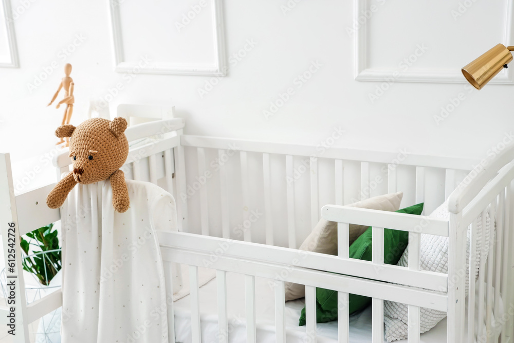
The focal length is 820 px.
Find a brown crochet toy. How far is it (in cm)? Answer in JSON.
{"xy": [94, 159], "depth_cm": 204.2}
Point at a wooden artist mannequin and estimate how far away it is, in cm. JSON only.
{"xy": [67, 98], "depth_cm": 273.2}
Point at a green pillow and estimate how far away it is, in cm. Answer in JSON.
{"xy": [363, 254], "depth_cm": 199.5}
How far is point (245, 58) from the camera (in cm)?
259.6
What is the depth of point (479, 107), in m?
2.288
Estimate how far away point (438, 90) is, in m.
2.326
